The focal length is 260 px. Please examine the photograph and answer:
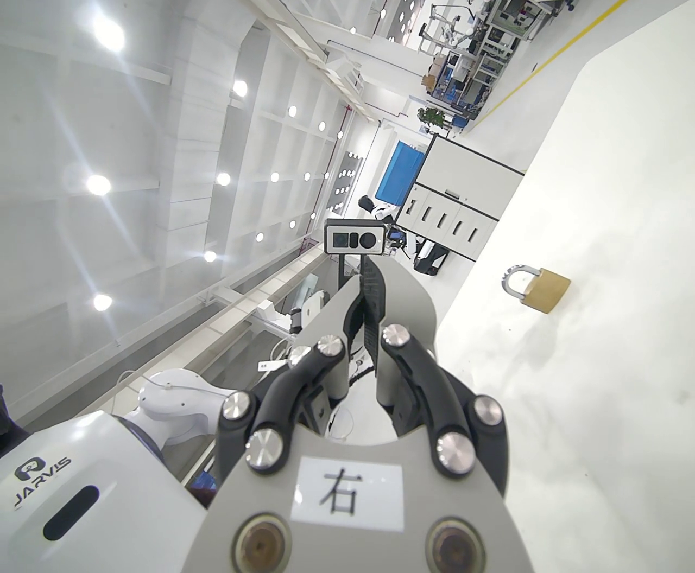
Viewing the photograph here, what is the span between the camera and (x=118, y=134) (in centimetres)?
302.2

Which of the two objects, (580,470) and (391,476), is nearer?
(391,476)

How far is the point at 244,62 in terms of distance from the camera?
13.879 ft

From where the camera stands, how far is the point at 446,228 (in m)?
2.000

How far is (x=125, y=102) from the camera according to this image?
2919mm

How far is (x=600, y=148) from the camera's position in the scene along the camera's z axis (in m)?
0.307

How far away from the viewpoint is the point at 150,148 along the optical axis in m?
3.493

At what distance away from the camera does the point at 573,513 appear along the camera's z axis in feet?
0.564

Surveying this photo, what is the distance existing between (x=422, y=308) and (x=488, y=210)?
6.903 feet

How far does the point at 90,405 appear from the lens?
344.3 centimetres

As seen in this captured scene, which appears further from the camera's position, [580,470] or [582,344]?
[582,344]

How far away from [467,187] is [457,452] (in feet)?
6.951

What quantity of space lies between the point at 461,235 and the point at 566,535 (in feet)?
6.636

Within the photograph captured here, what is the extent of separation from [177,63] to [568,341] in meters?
4.660

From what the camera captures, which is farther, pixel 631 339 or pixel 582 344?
pixel 582 344

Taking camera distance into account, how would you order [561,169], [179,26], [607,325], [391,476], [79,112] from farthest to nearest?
1. [179,26]
2. [79,112]
3. [561,169]
4. [607,325]
5. [391,476]

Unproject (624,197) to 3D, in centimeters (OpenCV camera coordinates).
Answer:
(28.2, -7.7, 24.7)

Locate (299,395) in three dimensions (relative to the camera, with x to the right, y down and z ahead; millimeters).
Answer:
(-14, 38, 80)

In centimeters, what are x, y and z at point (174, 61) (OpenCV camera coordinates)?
(-223.1, -273.6, 315.3)

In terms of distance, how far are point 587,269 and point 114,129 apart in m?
4.444

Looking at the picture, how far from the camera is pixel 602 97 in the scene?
33.6 centimetres

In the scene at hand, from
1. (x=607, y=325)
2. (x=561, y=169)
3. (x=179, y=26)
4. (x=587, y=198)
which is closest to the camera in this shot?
(x=607, y=325)

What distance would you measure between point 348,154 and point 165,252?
18.746 feet
